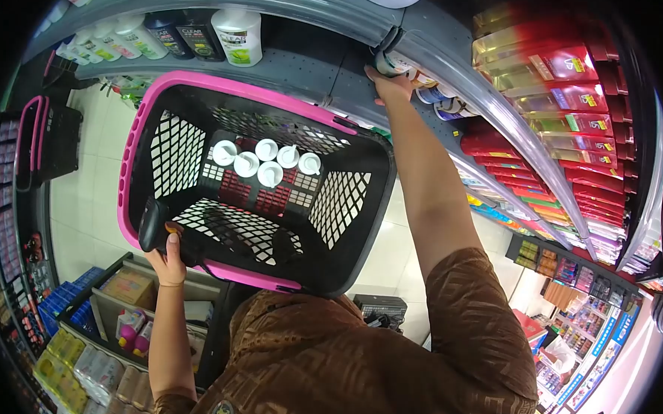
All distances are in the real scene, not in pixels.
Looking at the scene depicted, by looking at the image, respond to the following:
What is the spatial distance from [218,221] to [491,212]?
65.33 inches

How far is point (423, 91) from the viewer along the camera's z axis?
537 millimetres

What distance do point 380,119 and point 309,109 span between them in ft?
0.83

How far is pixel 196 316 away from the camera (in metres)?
1.00

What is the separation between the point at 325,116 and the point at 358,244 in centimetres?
27.9

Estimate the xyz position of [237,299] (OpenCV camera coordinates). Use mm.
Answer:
(-315, 303, 673)

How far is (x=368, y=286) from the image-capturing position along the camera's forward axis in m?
1.50

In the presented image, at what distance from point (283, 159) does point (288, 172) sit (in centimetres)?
21.7

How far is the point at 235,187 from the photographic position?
80.4 cm

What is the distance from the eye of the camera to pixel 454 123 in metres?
0.60

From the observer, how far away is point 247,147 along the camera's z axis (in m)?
0.80

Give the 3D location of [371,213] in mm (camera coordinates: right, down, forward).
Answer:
(87, 14, 496)

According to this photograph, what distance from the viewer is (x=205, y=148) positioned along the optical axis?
71.1 cm

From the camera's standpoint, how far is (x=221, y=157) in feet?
1.92

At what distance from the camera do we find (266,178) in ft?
1.98

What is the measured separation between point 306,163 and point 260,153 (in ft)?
0.45

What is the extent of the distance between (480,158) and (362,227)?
474mm

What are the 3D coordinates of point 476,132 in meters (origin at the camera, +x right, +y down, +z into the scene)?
(0.463, -0.248, 0.603)
